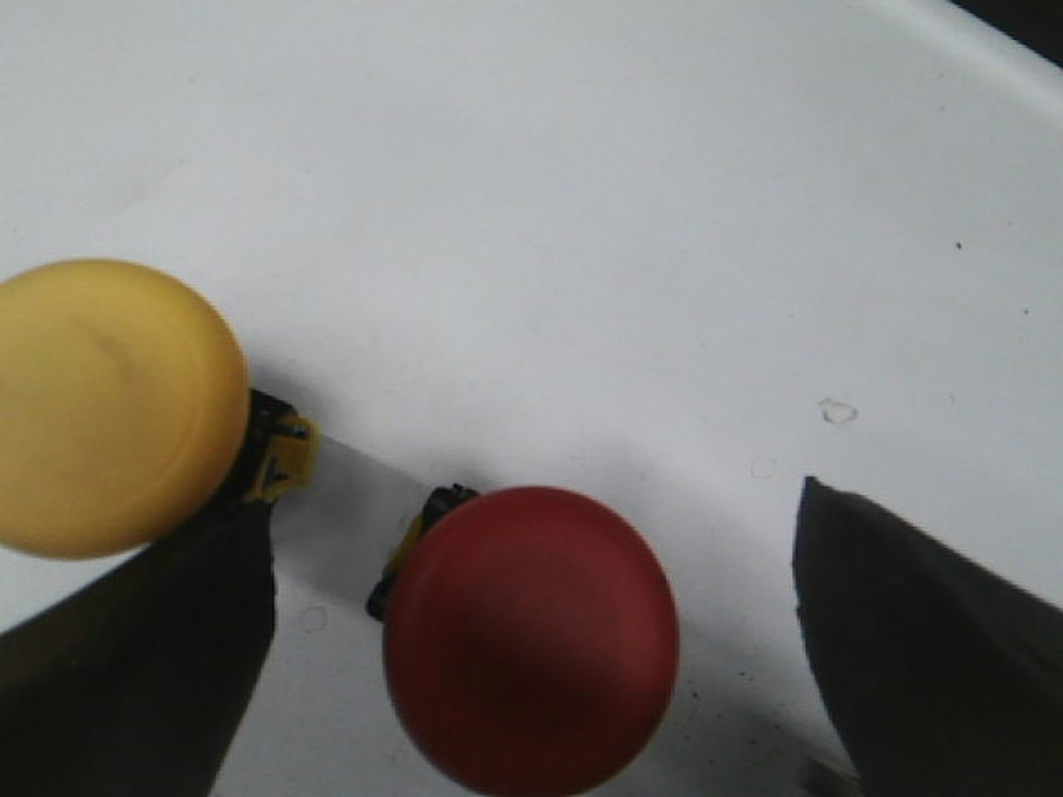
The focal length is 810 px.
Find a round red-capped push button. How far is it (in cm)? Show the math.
Position in the image: (533, 630)
Edge pixels: (386, 642), (678, 642)
Size in pixels = 678 - 386 = 292 px
True size ≈ 3.8 cm
Depth = focal length · true size / size in pixels = 810 · 3.8 / 292 = 10.5 cm
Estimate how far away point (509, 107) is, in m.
0.20
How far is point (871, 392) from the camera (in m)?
0.20
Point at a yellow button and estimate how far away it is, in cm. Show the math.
Position in the image: (123, 372)
Edge pixels: (124, 263), (124, 548)
Size in pixels = 548 - 263 = 285 px
True size ≈ 3.8 cm
Depth = focal length · true size / size in pixels = 810 · 3.8 / 285 = 10.8 cm
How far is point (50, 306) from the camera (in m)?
0.10
